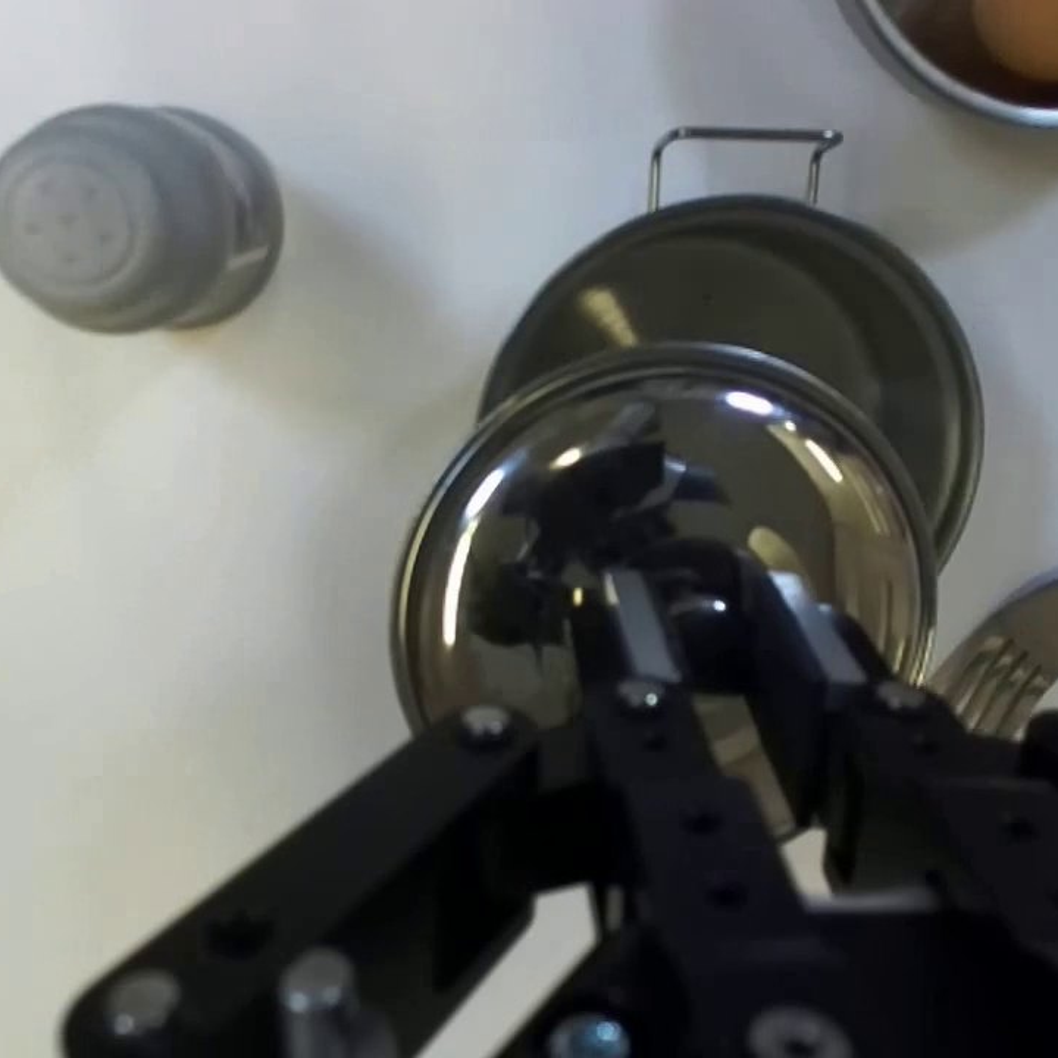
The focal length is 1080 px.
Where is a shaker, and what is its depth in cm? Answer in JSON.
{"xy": [132, 219], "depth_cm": 16.4}
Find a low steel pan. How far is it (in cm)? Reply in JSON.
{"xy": [803, 278], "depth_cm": 22.1}
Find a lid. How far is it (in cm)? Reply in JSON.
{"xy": [703, 441], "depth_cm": 18.5}
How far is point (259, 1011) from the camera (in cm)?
8.2
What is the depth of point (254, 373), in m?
0.239
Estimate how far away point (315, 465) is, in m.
0.245
